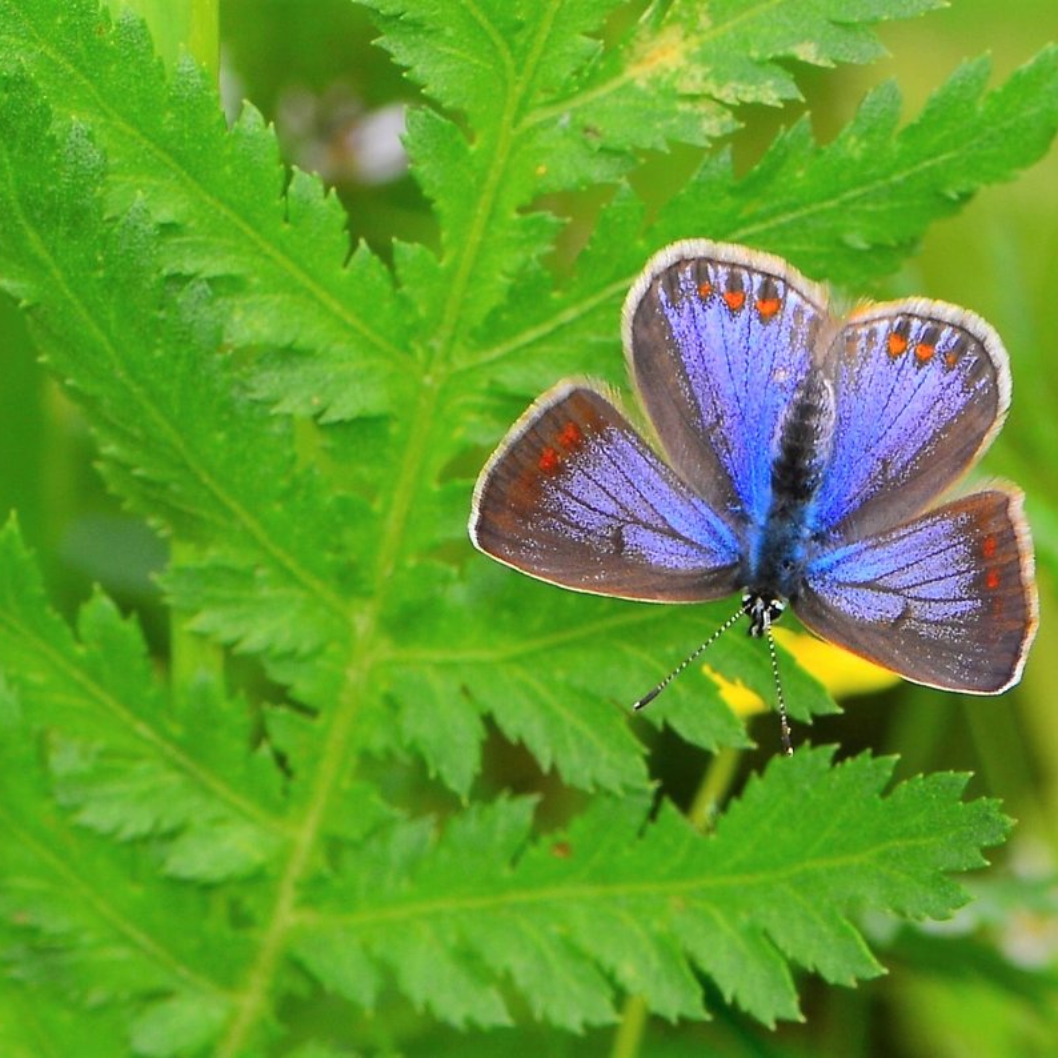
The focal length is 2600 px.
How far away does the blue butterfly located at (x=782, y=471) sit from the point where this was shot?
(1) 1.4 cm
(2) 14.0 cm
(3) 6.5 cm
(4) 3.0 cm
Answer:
2
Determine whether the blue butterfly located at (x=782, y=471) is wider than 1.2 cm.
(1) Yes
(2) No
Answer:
1
